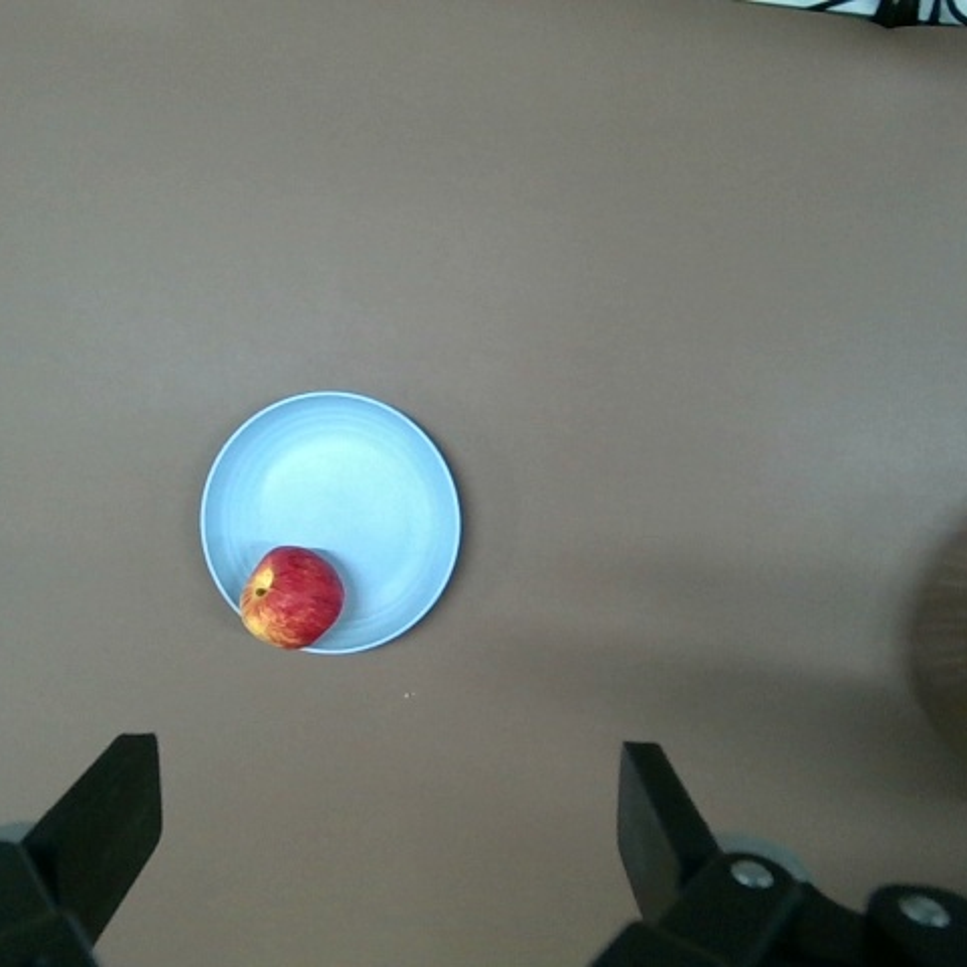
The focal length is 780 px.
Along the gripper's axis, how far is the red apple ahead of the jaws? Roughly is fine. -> approx. 39 cm
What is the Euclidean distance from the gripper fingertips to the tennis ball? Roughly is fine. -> tennis ball not visible
